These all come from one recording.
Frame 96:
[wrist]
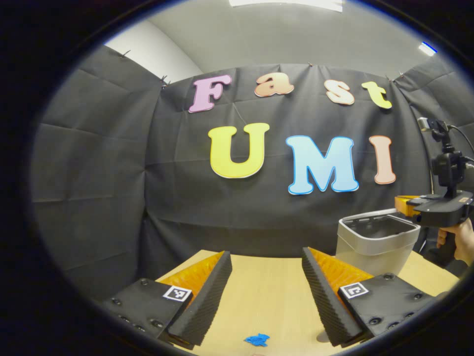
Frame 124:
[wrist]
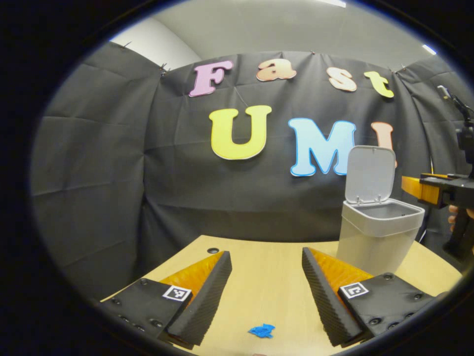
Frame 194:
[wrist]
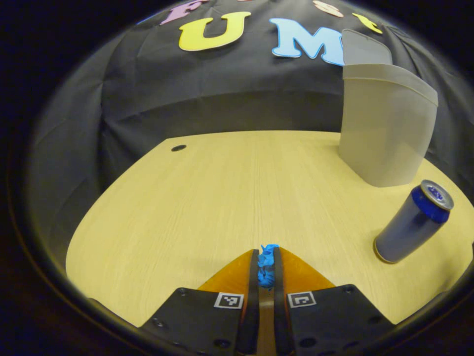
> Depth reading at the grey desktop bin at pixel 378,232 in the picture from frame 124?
22.6 cm
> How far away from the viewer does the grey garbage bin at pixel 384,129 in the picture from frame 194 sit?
18.4 cm
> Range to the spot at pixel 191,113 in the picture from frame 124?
85.1 cm
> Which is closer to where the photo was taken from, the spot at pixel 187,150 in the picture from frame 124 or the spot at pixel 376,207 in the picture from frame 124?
the spot at pixel 376,207 in the picture from frame 124
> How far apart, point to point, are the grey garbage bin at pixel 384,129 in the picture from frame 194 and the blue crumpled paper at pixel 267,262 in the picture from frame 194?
31.9 cm
